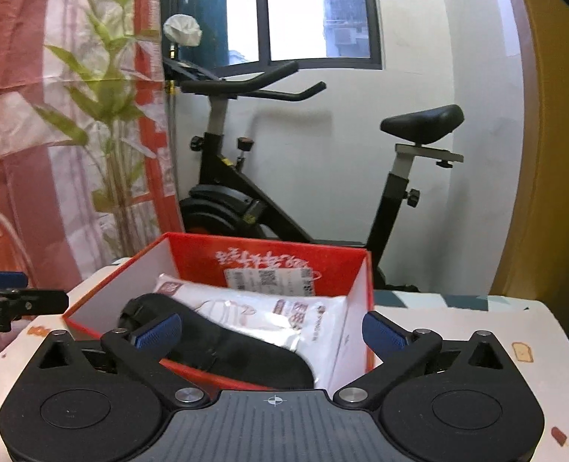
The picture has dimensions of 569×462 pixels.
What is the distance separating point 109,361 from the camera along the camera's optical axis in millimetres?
70

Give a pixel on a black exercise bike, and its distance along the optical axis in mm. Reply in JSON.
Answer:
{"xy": [257, 197], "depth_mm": 890}

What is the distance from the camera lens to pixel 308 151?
3.486ft

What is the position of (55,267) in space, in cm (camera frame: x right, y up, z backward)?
(-47.5, -6.8, -42.9)

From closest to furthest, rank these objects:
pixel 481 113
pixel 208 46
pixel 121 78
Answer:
pixel 121 78 < pixel 481 113 < pixel 208 46

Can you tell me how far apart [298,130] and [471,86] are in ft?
2.198

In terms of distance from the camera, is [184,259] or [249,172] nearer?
[184,259]

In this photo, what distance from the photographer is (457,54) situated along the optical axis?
69.6 cm

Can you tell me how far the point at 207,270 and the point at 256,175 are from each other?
803mm

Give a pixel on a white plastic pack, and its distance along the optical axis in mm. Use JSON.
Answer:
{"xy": [263, 312], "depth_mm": 308}

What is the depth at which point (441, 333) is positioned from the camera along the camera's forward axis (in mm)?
359

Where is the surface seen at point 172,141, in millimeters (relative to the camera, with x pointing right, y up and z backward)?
(-497, 410, -1137)

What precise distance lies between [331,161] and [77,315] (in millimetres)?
981

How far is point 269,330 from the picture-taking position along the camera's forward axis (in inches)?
11.37

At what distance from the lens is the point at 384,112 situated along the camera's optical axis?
0.924 metres

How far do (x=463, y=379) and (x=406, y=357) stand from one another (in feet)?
0.066

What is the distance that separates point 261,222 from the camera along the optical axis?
0.919 m

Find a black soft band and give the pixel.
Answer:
(225, 342)

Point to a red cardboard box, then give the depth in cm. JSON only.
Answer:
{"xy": [270, 255], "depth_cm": 38.1}

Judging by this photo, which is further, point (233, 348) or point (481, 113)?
point (481, 113)

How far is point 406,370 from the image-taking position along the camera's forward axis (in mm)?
63
